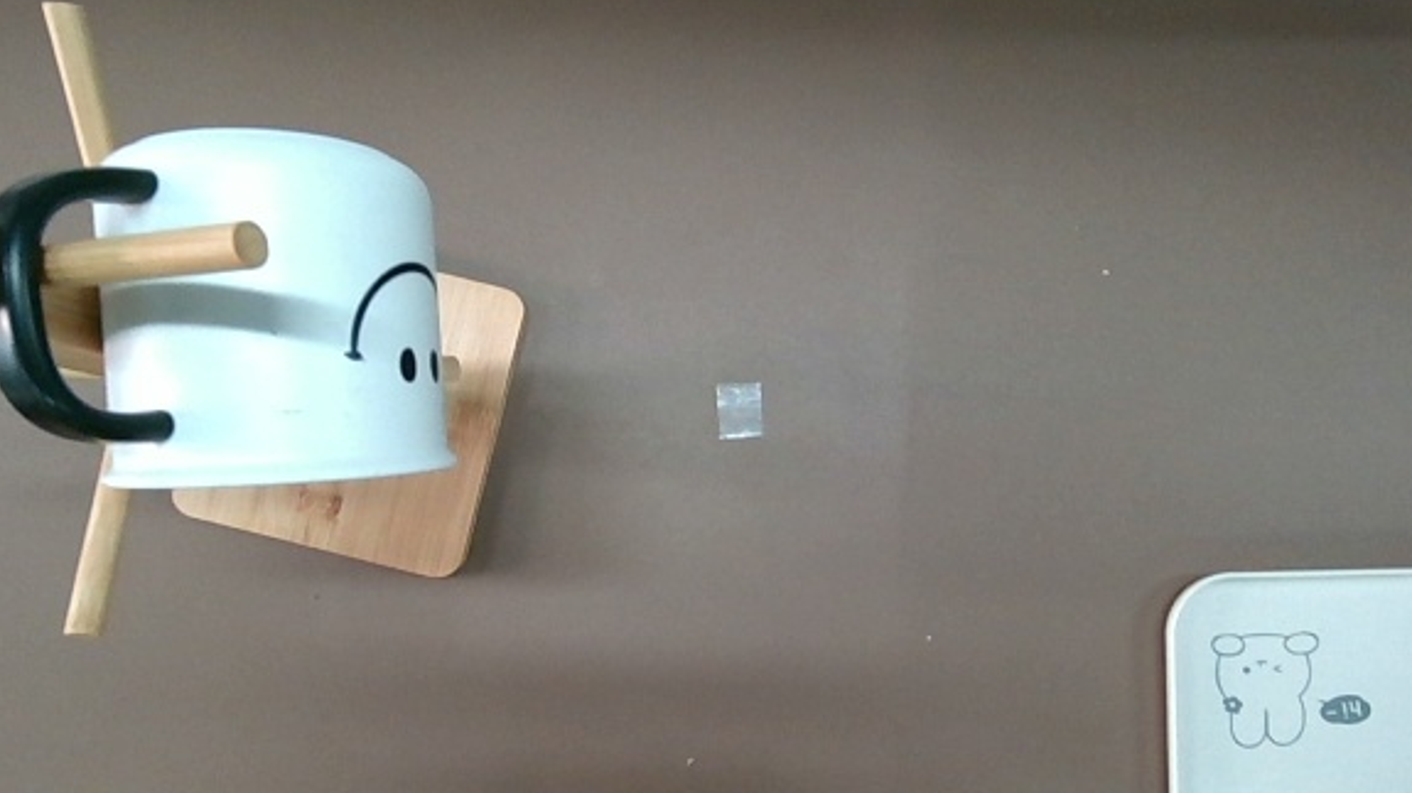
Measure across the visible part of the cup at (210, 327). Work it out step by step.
Actual size ≈ 8.5 cm
Edge pixels: (197, 132), (222, 484)
Size in the image = √((222 − 197)² + (484 − 132)²) = 353 px
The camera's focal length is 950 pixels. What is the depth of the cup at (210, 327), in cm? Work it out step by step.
Distance from the camera = focal length × actual size / size in the image = 950 × 8.5 / 353 = 22.9 cm
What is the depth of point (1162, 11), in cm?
52.4
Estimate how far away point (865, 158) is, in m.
0.522
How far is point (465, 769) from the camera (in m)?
0.517
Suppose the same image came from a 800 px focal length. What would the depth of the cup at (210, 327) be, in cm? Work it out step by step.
Distance from the camera = focal length × actual size / size in the image = 800 × 8.5 / 353 = 19.3 cm
